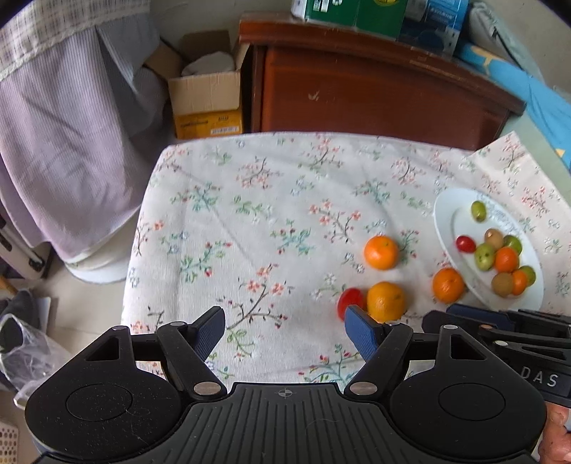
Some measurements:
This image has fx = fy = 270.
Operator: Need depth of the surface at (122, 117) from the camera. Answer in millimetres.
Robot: 329 millimetres
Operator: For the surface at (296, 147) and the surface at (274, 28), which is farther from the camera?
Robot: The surface at (296, 147)
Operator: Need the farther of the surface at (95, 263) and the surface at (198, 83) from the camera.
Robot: The surface at (95, 263)
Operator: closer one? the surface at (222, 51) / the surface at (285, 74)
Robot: The surface at (285, 74)
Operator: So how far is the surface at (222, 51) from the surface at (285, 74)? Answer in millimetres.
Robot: 424 millimetres
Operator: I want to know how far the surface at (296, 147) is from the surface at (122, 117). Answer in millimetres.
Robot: 285 millimetres
